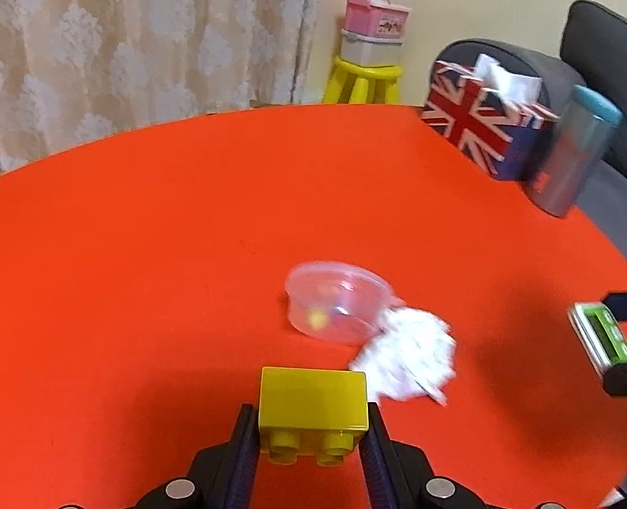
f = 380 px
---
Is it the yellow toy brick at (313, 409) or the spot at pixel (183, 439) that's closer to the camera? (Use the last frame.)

yellow toy brick at (313, 409)

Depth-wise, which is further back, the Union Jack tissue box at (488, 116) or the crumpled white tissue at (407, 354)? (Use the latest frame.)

Union Jack tissue box

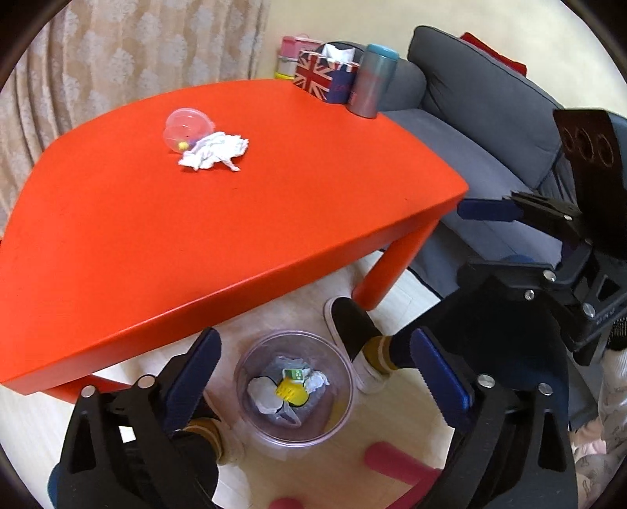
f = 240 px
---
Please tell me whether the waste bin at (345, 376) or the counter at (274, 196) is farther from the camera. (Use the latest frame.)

waste bin

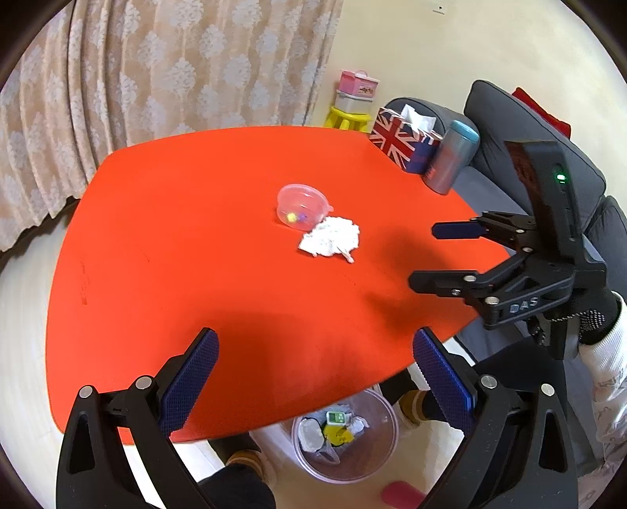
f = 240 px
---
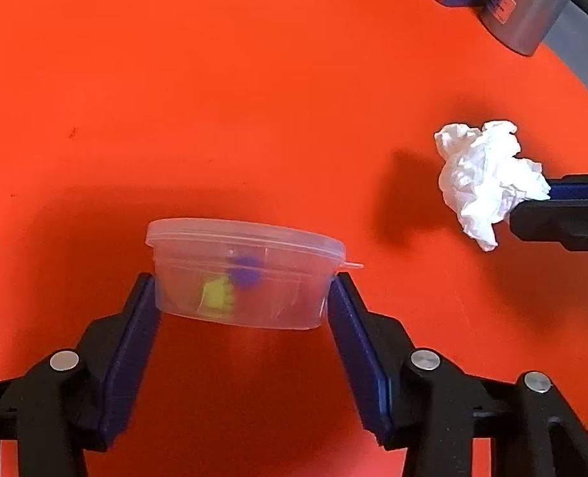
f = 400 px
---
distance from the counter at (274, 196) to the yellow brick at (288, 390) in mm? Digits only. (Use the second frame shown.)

419

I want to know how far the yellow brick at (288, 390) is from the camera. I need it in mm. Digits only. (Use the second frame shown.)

470

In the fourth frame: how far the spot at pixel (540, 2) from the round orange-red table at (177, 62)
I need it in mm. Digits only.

301

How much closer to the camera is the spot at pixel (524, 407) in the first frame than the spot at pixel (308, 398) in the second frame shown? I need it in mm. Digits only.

280

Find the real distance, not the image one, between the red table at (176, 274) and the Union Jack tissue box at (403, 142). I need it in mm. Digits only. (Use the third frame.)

480

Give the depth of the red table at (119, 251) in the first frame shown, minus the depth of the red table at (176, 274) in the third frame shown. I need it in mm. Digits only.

48

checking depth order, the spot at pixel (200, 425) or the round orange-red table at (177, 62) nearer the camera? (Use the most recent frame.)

spot at pixel (200, 425)

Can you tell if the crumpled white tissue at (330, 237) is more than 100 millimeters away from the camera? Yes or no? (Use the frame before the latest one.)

Yes.

